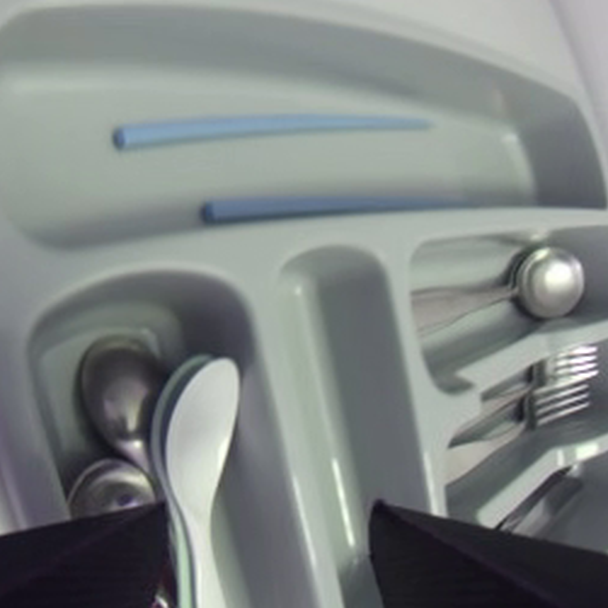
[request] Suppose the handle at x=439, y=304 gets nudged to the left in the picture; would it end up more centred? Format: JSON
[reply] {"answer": "yes"}
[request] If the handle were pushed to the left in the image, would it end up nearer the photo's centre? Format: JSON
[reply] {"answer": "yes"}
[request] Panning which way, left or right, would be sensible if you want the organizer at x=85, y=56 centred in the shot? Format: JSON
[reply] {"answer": "left"}
